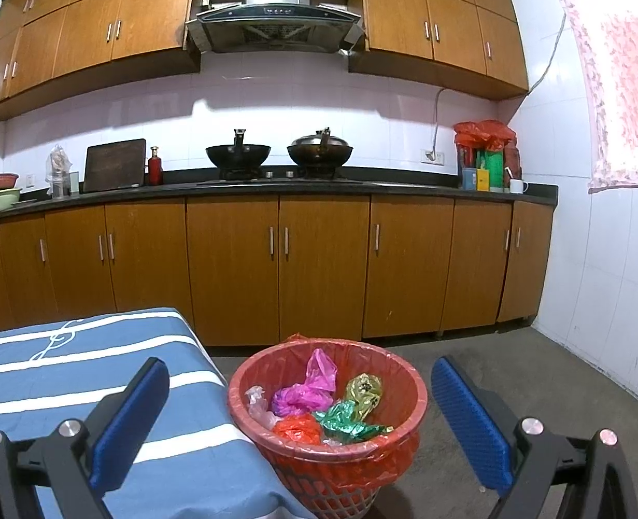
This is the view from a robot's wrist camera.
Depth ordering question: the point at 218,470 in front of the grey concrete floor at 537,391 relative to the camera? Yes.
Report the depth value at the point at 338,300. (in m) 1.385 metres.
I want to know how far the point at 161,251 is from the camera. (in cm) 121.3 centimetres.
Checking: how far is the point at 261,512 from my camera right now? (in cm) 22.6 centimetres.
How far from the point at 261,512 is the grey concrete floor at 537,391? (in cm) 131.0 centimetres.
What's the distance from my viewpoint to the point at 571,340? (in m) 1.300 metres.
